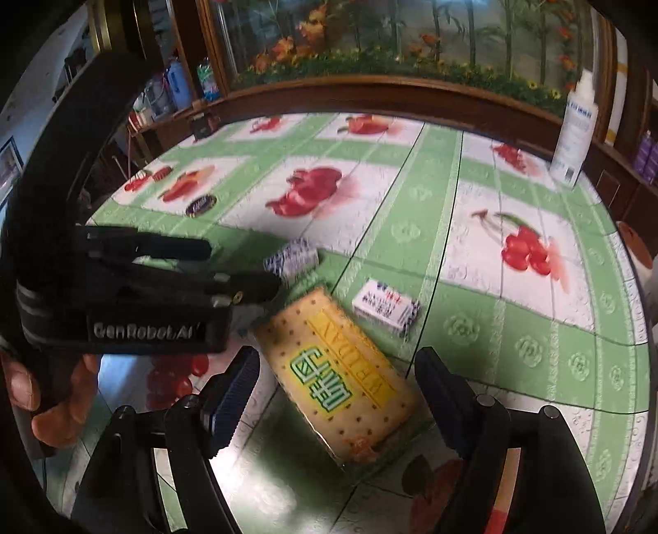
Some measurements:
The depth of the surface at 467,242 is 16.9cm.
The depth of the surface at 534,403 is 9.7cm.
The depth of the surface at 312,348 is 11.7cm.
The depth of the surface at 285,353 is 11.7cm.
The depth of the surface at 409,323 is 12.8cm.
